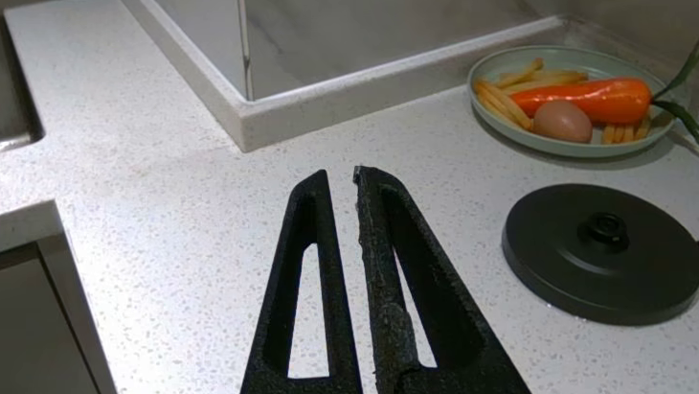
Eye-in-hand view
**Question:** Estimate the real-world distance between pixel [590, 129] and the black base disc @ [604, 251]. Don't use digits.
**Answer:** Fourteen centimetres

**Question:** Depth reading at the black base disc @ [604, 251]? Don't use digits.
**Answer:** Forty-six centimetres

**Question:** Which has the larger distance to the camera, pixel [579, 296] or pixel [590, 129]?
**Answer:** Pixel [590, 129]

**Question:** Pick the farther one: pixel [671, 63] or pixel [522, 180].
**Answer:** Pixel [671, 63]

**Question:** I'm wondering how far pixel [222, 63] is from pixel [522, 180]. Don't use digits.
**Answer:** Thirty centimetres

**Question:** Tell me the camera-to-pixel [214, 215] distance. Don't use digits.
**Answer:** Fifty-one centimetres

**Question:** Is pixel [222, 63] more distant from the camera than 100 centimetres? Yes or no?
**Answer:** No

